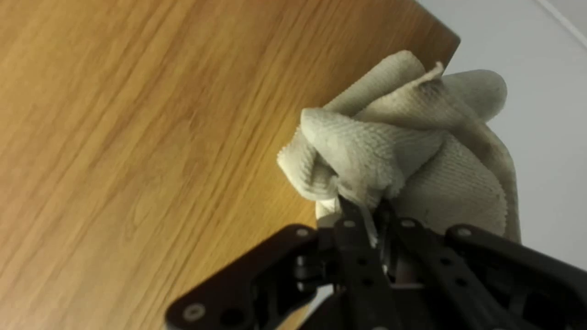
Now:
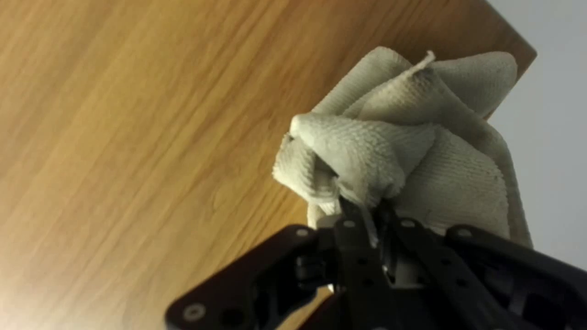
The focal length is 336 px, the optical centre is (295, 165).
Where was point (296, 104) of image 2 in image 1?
[217, 102]
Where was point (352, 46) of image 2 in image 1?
[272, 38]
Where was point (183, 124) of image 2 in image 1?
[90, 130]
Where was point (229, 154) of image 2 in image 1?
[147, 161]
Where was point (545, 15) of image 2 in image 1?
[483, 28]
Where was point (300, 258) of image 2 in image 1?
on the gripper
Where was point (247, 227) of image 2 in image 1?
[177, 242]
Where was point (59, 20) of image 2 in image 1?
out of view
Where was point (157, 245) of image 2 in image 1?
[69, 274]
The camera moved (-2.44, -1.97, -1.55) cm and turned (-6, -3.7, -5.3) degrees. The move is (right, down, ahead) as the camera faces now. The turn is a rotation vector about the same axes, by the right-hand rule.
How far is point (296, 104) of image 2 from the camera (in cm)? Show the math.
Match in image 1: (217, 102)
Lens distortion: small
With the camera's turn undone = (217, 102) rotated by (6, 3.7, 5.3) degrees = (246, 60)
Disparity in x = 246 − 296 = -50 px
Pixels from centre = 246 − 295 = -49 px
Depth = (focal length × move right − pixels from centre × move ahead) ÷ disparity = (336 × (-2.44) − (-49) × (-1.55)) ÷ (-50) = (-819.84 − 75.95) ÷ (-50) = -895.79 ÷ (-50) = 17.9 cm
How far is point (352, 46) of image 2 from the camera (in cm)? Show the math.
Match in image 1: (272, 38)
Lens distortion: small
With the camera's turn undone = (272, 38) rotated by (6, 3.7, 5.3) degrees = (307, -4)
Disparity in y = -4 − 46 = -50 px
Pixels from centre = -4 − 165 = -169 px
Depth = (focal length × move down − pixels from centre × move ahead) ÷ disparity = (336 × (-1.97) − (-169) × (-1.55)) ÷ (-50) = (-661.92 − 261.95) ÷ (-50) = -923.87 ÷ (-50) = 18.5 cm
